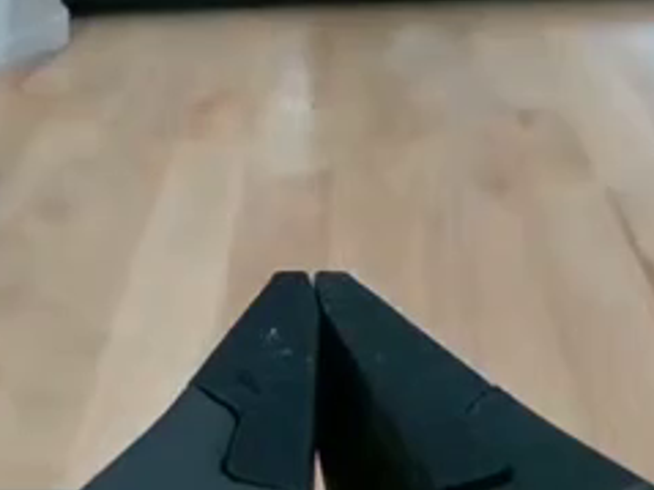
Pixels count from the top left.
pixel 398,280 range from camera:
0.406 m.
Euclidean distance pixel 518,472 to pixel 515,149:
0.458 m.
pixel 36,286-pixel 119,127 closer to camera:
Pixel 36,286.
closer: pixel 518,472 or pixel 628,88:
Pixel 518,472.
